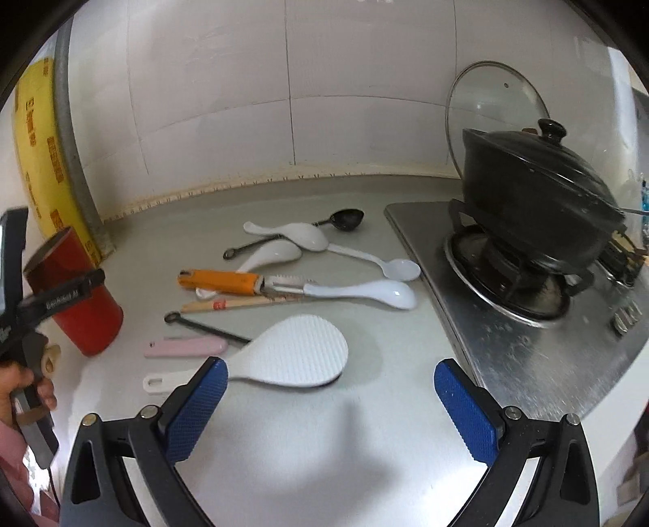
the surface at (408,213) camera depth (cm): 37
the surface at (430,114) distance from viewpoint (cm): 35
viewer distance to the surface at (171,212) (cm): 41
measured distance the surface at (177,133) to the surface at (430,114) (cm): 46
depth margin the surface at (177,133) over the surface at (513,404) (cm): 18
